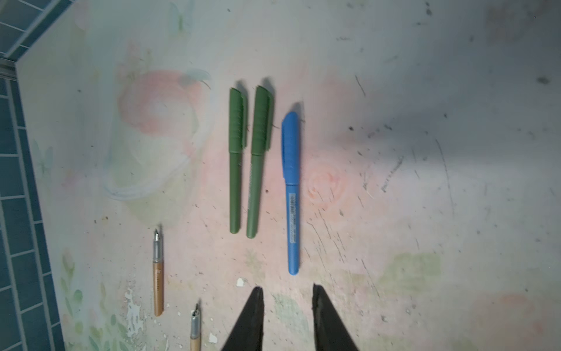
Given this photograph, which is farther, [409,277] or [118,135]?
[118,135]

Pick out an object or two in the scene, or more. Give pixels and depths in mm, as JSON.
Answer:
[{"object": "blue pen", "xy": [292, 194], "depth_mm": 176}]

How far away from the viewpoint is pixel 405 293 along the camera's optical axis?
0.156 meters

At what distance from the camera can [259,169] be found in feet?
0.633

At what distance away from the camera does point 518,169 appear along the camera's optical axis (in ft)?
0.402

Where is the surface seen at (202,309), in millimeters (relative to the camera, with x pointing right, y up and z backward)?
(-109, -152, -257)

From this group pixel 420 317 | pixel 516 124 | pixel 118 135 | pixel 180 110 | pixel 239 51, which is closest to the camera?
pixel 516 124

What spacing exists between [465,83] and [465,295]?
13.6 cm

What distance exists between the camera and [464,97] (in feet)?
0.427

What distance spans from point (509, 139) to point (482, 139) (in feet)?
0.043

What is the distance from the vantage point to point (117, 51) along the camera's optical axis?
279mm

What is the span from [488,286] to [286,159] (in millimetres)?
167

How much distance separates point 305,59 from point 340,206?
12.2 centimetres

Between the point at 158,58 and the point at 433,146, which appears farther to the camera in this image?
the point at 158,58

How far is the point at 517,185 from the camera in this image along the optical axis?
0.123 meters

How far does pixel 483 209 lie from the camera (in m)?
0.131

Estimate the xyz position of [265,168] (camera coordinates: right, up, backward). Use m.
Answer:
(-0.020, 0.014, -0.198)

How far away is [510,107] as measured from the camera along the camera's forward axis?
122 mm
